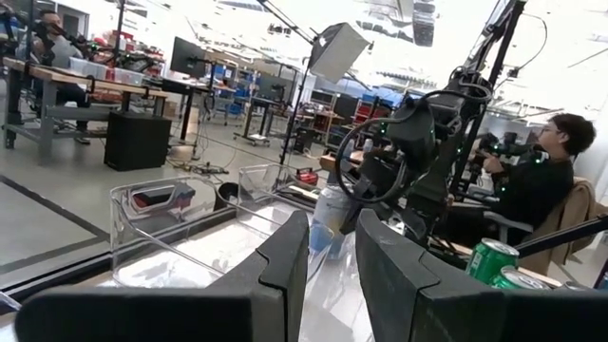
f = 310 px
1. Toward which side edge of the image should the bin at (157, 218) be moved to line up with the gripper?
right
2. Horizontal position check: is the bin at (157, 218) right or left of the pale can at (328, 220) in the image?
left
